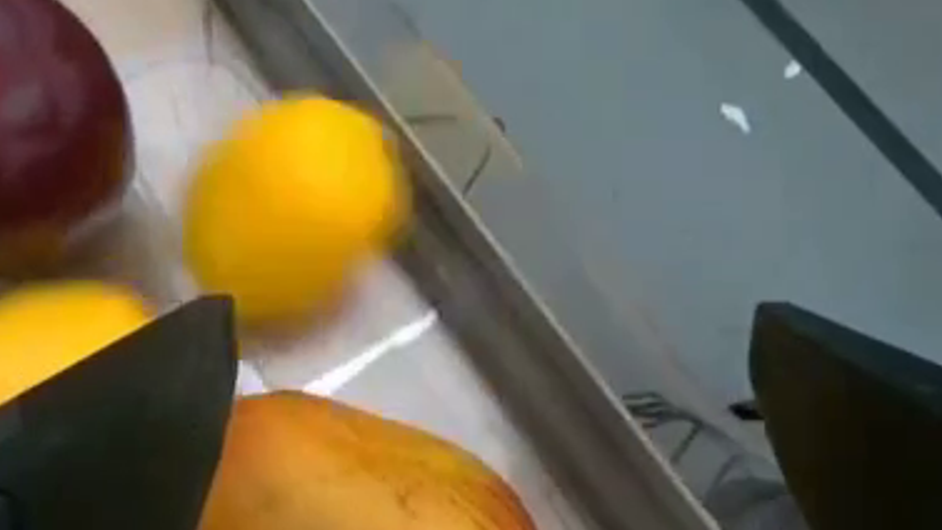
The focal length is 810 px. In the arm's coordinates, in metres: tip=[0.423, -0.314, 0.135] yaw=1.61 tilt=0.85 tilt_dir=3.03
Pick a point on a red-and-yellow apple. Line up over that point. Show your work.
Red-and-yellow apple: at (348, 516)
Going straight down, the gripper lands at: (421, 434)
Gap right in the picture ≈ -0.016 m
Gap up in the picture ≈ -0.017 m
Picture right, in the arm's axes = (cos(yaw), sin(yaw)) = (cos(1.61), sin(1.61)) = (-0.039, 0.999)
Picture up, in the arm's axes = (-sin(yaw), cos(yaw)) = (-0.999, -0.039)
Move = gap right × picture right + gap up × picture up = -0.016 × (-0.039, 0.999) + (-0.017) × (-0.999, -0.039) = (0.018, -0.015) m
Goal = tip + move = (0.423, -0.314) + (0.018, -0.015) = (0.441, -0.329) m
Length of the move = √(0.018² + (-0.015)²) = 0.023 m
Lined up already (within 0.02 m)? 0.023 ≥ 0.02, so no
